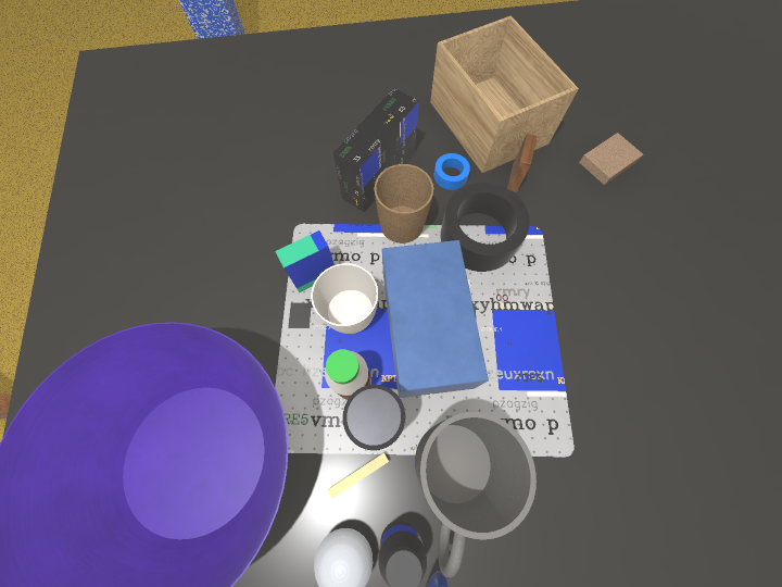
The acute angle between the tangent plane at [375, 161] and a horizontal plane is 90°.
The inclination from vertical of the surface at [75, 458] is 29°.
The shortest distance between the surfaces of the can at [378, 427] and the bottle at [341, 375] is 0.6 cm.
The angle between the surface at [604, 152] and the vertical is 90°.
